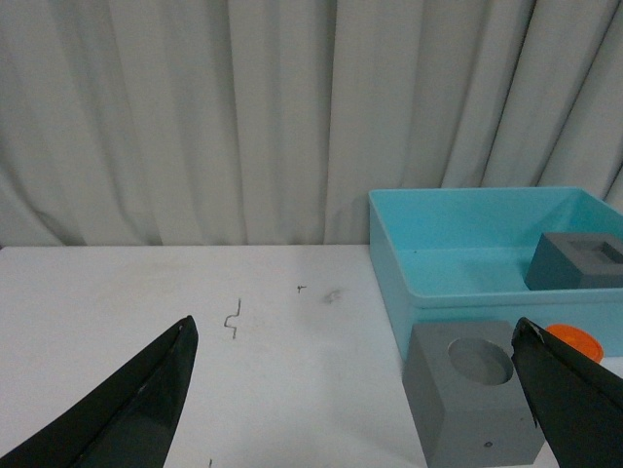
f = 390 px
### The round-recess cube seen at (472, 404) within 4 in of the fingers' ends?
no

